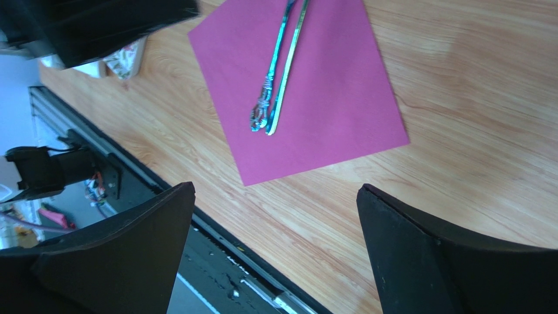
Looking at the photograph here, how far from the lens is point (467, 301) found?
64 mm

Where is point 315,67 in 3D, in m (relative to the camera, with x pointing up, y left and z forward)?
(0.083, -0.038, 0.263)

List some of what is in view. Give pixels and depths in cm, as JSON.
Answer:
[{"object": "napkin", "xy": [328, 98], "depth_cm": 26.4}]

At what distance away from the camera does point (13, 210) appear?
96.8 centimetres

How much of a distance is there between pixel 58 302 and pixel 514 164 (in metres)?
0.258

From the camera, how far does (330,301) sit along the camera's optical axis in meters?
0.324

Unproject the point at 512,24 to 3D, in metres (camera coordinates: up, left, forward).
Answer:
(0.085, -0.154, 0.181)

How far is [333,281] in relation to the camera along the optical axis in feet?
1.033

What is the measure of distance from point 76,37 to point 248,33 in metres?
0.182

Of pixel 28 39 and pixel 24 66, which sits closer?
pixel 28 39

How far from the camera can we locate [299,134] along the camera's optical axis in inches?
11.49

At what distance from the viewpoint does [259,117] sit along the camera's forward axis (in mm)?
312

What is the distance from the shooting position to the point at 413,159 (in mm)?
235

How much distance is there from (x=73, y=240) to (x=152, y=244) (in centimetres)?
3.0

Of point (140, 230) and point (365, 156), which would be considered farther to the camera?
point (365, 156)

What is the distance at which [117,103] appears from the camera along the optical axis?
48.2 centimetres

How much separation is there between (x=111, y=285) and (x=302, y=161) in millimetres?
235

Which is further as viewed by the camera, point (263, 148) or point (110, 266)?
point (263, 148)
